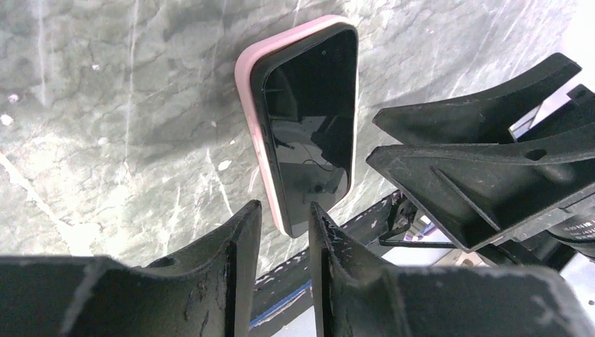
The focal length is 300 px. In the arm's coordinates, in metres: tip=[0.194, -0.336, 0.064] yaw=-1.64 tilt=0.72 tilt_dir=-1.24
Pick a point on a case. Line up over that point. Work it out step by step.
Case: pixel (249, 91)
Going straight down, the gripper lands at: (232, 158)
Gap right in the picture ≈ 0.006 m
Gap up in the picture ≈ 0.047 m
Picture right, in the arm's axes = (cos(yaw), sin(yaw)) = (cos(-1.64), sin(-1.64)) = (-0.069, -0.998)
Picture up, in the arm's axes = (-sin(yaw), cos(yaw)) = (0.998, -0.069)
Move = gap right × picture right + gap up × picture up = 0.006 × (-0.069, -0.998) + 0.047 × (0.998, -0.069) = (0.046, -0.009) m
Target = tip + move = (0.194, -0.336) + (0.046, -0.009) = (0.240, -0.345) m
Length of the move = √(0.046² + (-0.009)²) = 0.047 m
Lined up before moving (within 0.02 m)? 0.047 ≥ 0.02, so no
